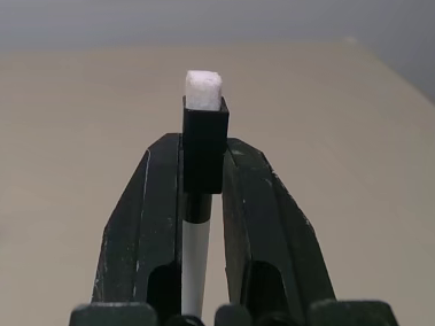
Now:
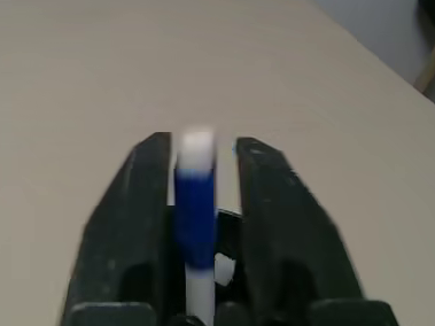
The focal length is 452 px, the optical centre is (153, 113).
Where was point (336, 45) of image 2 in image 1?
[402, 106]
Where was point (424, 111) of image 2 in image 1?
out of view
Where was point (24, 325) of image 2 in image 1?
out of view
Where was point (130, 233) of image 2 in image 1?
on the gripper
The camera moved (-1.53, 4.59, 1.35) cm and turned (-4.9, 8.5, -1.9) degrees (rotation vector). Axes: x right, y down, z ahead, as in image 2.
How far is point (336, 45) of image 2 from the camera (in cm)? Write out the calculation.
Match in image 1: (402, 106)
Lens distortion: small
With the camera's turn undone = (402, 106) rotated by (4.9, -8.5, 1.9) degrees = (322, 76)
Disparity in y = 76 - 45 = 31 px
Pixels from centre = 76 - 113 = -37 px
Depth = (focal length * move down - pixels from centre * move ahead) / disparity = (452 * 4.59 - (-37) * 1.35) / 31 = (2074.68 - (-49.95)) / 31 = 2124.63 / 31 = 68.5 cm
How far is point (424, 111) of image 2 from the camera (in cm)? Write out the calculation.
Match in image 1: out of view, so can't triangulate
Depth by eye ≈ 50.9 cm
